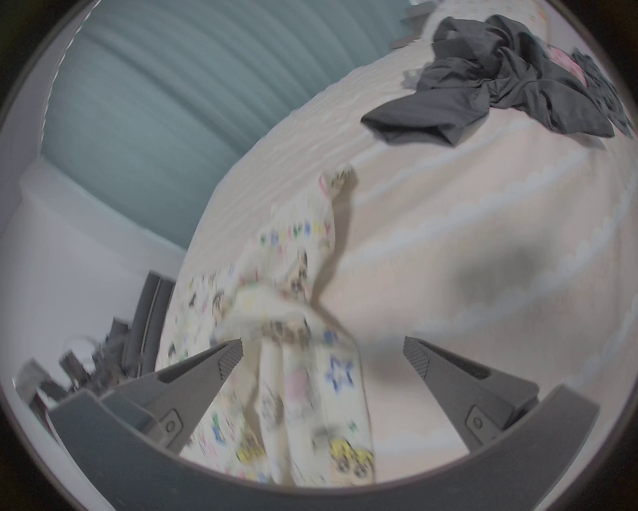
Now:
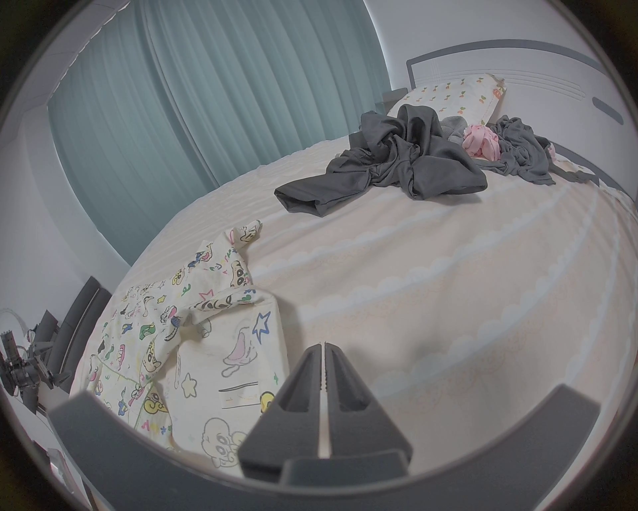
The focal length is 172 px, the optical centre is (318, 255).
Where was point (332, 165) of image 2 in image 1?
[427, 79]
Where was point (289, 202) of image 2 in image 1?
[387, 132]
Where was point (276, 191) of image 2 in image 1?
[364, 119]
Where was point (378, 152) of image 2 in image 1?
[489, 65]
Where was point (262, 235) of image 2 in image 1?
[365, 180]
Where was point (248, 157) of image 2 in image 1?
[273, 107]
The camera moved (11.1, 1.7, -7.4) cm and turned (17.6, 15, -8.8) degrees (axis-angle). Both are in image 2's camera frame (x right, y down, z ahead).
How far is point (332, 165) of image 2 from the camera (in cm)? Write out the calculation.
Match in image 1: (427, 79)
Lens distortion: too large to triangulate
Estimated depth ≈ 33.5 cm
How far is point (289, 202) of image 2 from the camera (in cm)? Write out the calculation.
Match in image 1: (387, 132)
Lens distortion: too large to triangulate
Estimated depth ≈ 31.9 cm
